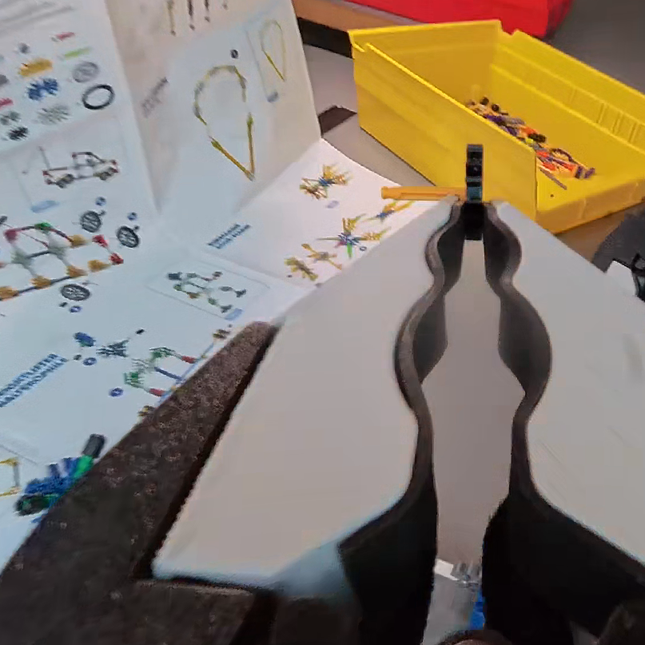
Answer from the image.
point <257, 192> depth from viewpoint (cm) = 59
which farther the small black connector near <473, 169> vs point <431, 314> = small black connector near <473, 169>
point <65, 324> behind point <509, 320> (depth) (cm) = 37
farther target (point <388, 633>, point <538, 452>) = point <388, 633>
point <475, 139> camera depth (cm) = 54
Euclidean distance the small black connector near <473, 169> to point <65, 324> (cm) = 38
